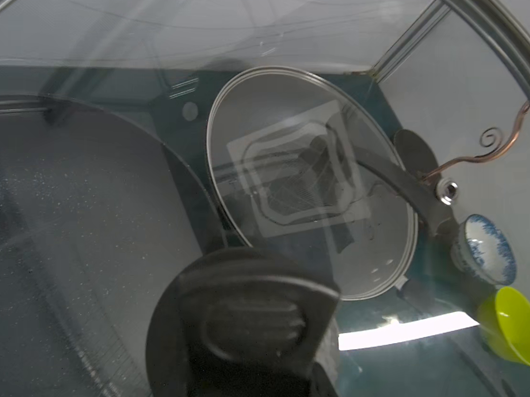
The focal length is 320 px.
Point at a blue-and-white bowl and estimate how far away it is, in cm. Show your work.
Location: (482, 252)
Endpoints: (456, 235), (515, 263)
Size in pixels = √((515 − 456)² + (263 − 235)²) = 65 px
Real size ≈ 11.2 cm
Depth = focal length × real size ÷ size in pixels = 320 × 11.2 ÷ 65 = 55.1 cm
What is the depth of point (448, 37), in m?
0.63
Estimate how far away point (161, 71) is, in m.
0.48
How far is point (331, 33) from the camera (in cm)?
57.4
